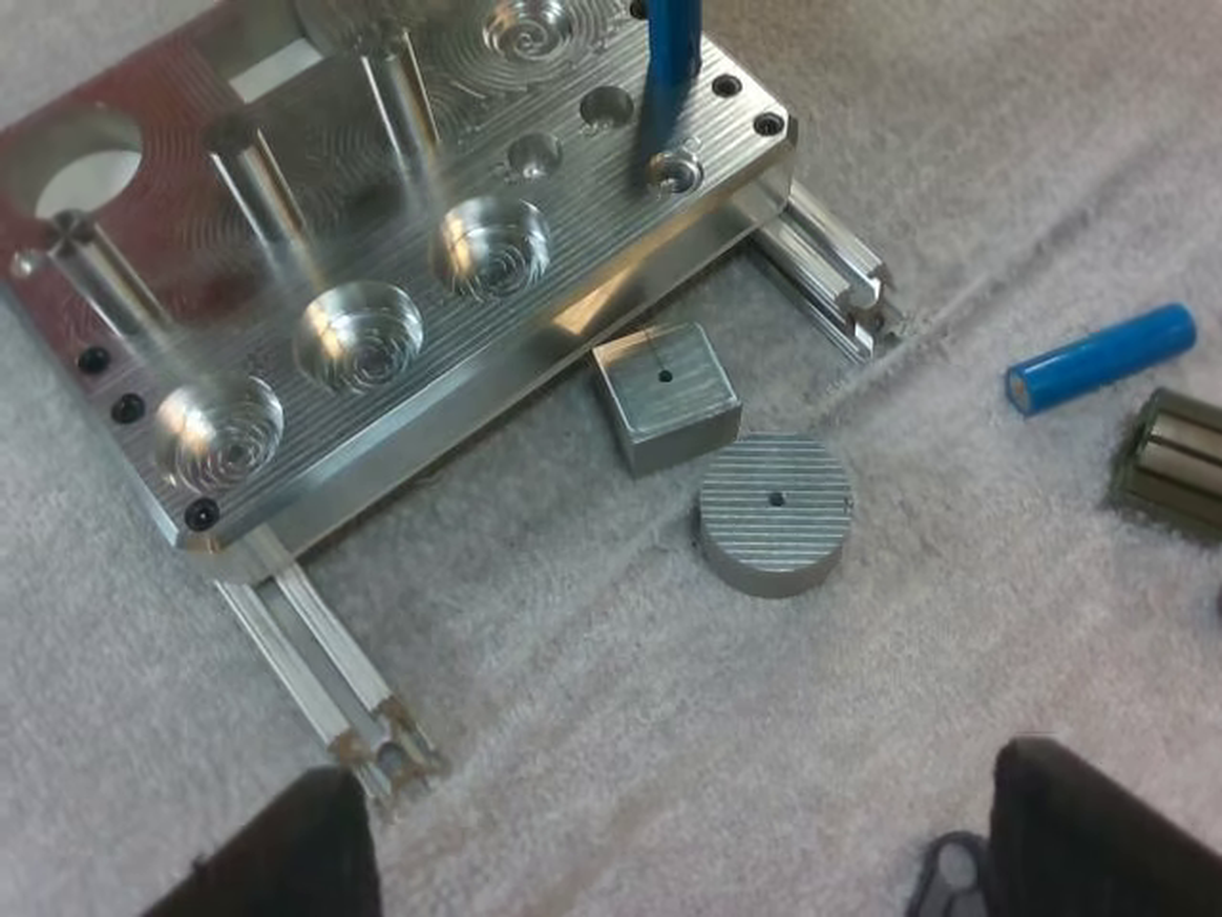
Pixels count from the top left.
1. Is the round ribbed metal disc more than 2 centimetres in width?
yep
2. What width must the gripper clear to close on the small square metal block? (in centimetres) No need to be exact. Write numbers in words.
four centimetres
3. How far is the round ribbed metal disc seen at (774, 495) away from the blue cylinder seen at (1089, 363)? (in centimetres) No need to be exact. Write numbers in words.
twelve centimetres
